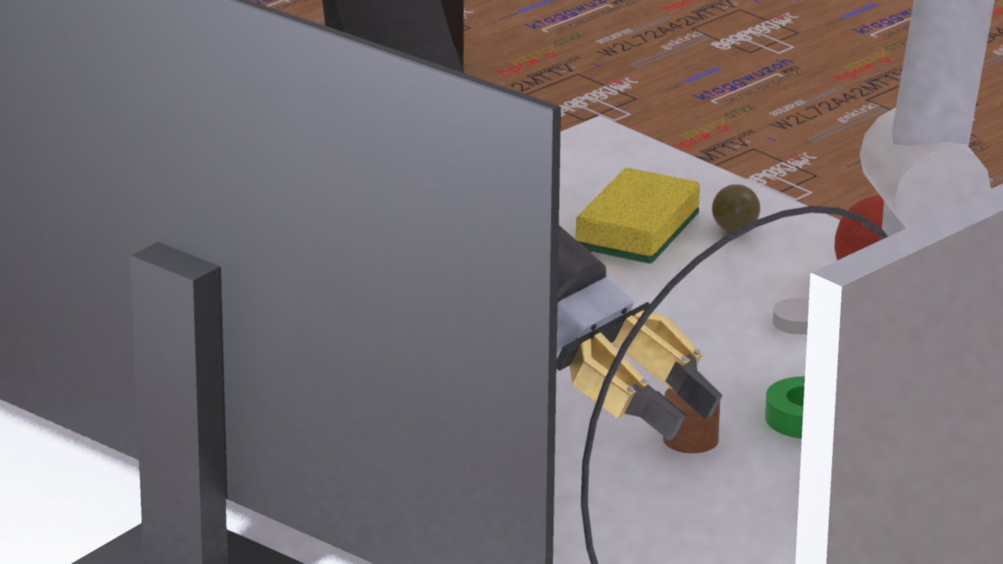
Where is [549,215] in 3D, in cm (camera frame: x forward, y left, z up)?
(225.3, -2.8, 3.9)

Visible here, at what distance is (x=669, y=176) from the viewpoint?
315.5cm

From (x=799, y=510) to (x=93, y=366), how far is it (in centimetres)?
77.2

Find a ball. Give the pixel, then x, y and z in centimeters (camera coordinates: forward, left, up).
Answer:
(735, 207), at (310.3, -19.0, 6.1)

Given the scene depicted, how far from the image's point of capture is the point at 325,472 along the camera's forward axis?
2463mm

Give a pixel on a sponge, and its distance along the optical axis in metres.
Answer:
(638,215), 3.090 metres

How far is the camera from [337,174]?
235.6 centimetres

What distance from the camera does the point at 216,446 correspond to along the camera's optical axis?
2.509 m

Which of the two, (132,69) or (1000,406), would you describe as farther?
(132,69)

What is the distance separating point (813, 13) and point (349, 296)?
9.092 ft

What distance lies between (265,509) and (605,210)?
664mm

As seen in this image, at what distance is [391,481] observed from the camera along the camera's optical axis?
7.959 ft

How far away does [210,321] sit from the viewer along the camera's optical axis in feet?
8.084

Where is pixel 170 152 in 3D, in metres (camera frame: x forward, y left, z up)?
(2.447, 0.212, 0.083)

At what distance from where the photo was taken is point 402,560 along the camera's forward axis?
244.7cm

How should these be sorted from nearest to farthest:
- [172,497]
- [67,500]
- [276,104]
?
[276,104]
[172,497]
[67,500]

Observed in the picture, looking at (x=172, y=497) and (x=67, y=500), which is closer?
(x=172, y=497)

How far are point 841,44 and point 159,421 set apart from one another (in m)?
2.610

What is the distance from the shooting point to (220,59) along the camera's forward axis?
2.385 m
